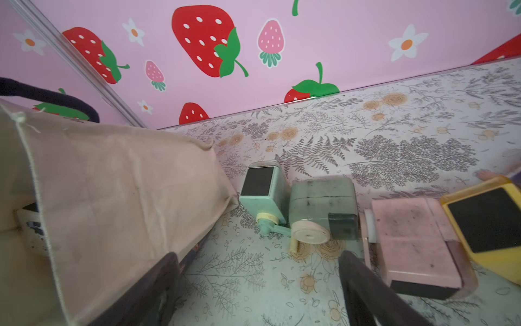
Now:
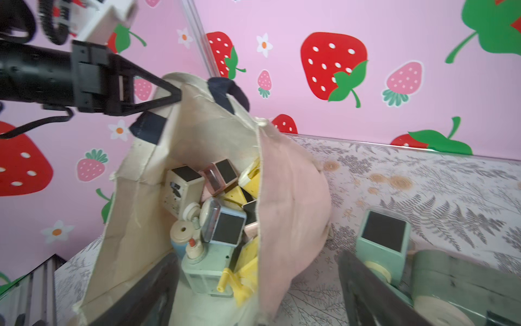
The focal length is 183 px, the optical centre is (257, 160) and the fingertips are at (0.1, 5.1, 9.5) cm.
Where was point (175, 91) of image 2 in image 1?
out of view
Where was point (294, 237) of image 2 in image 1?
[153, 225]
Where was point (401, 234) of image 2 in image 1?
[270, 179]
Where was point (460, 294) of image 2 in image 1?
[312, 209]
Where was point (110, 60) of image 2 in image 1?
out of view
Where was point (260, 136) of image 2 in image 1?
[26, 134]
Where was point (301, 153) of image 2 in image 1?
[163, 136]
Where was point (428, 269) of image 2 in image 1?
[294, 199]
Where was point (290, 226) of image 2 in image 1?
[139, 217]
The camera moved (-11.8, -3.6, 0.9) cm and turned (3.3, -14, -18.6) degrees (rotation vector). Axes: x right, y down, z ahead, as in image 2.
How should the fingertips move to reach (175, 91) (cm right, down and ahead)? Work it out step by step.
In image 1: out of view, so can't triangulate
Depth ~ 25.1 cm
Right of the camera ~ -11.3 cm
Down from the camera ~ -8.8 cm
Offset = (right, down, depth) - fingertips = (-11.3, -8.8, 25.1) - (0.1, 5.1, 9.5) = (-11.4, -13.9, 15.6) cm
If I closed now, would that point be between the fingertips? no
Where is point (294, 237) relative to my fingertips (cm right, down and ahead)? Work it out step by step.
In image 1: (153, 225)
Lens distortion: small
Corrected for the turn = (153, 225) rotated by (-3.3, 14, 18.6) degrees = (189, 202)
Disparity in x = 189 - 294 = -105 px
Pixels from centre = 189 - 257 = -68 px
Depth = (focal length * move right - pixels from centre * move ahead) / disparity = (183 * (-11.8) - (-68) * 0.9) / (-105) = (-2159.4 - (-61.2)) / (-105) = -2098.2 / (-105) = 20.0 cm
Right of the camera ~ 4.0 cm
Down from the camera ~ 7.9 cm
Offset = (right, down, depth) - fingertips = (4.0, 7.9, 20.0) - (0.1, 5.1, 9.5) = (3.9, 2.8, 10.5) cm
If I closed now, would that point be between the fingertips? no
